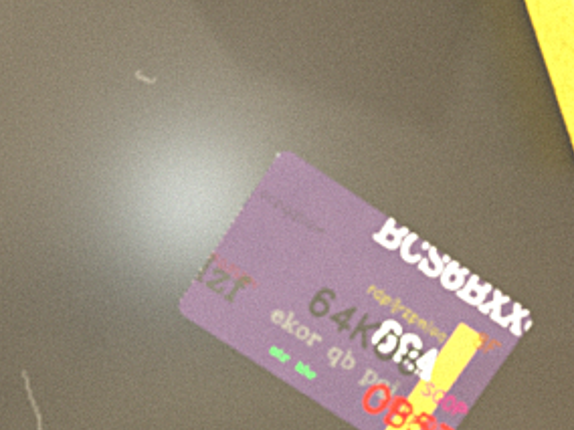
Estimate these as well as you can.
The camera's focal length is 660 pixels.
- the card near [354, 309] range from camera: 191 millimetres
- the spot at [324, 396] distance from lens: 190 millimetres
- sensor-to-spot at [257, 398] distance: 187 millimetres
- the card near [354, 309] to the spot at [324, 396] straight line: 26 millimetres
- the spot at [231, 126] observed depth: 182 millimetres
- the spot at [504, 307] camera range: 199 millimetres
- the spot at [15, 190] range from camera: 171 millimetres
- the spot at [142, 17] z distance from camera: 176 millimetres
